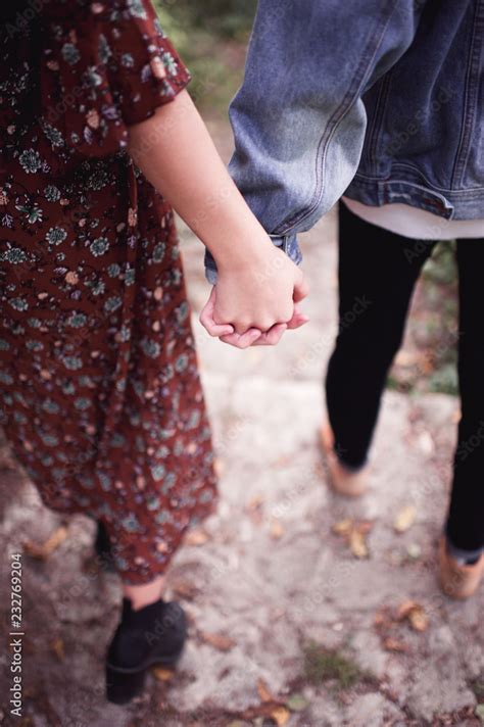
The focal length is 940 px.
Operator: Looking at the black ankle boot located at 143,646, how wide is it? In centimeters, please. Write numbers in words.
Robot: Ten centimetres.
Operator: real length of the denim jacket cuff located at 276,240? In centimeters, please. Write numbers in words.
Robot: Eleven centimetres.
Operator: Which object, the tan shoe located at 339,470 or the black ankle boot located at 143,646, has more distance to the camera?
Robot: The tan shoe.
